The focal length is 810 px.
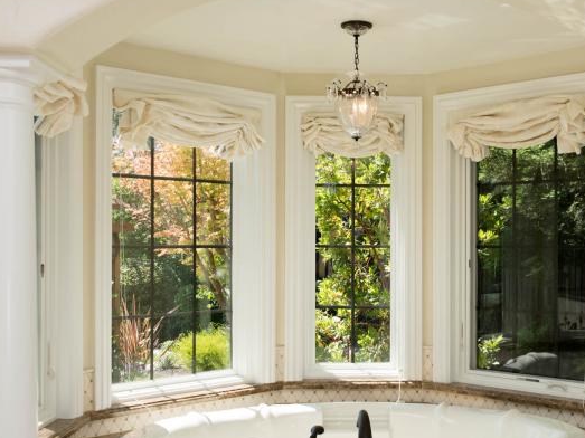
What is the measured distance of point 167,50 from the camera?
167 inches

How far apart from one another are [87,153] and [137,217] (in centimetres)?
45

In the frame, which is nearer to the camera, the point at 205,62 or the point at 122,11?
the point at 122,11

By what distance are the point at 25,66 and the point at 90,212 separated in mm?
1575

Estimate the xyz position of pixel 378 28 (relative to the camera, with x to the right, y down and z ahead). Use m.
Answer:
(0.41, -0.90, 3.82)

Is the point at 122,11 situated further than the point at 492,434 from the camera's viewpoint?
No

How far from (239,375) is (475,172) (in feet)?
5.74

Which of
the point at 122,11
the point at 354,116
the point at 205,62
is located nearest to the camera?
the point at 122,11

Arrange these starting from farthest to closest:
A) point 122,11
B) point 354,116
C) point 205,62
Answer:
1. point 205,62
2. point 354,116
3. point 122,11

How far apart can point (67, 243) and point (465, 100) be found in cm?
220

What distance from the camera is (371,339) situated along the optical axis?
476cm

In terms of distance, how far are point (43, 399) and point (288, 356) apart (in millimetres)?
1370

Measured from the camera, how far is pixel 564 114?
3.88m

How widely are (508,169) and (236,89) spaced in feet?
5.06

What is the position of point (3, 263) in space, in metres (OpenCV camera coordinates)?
(-0.82, 0.13, 2.42)

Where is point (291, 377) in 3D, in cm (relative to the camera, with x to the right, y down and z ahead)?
(0, 89, 458)

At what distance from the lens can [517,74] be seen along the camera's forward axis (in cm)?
422

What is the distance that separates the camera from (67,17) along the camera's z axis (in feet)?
7.94

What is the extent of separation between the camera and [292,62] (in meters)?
4.45

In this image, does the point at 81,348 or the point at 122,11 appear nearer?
the point at 122,11

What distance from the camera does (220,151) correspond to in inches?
175

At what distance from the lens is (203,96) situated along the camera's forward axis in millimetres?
4365

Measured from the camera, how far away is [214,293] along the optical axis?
454cm
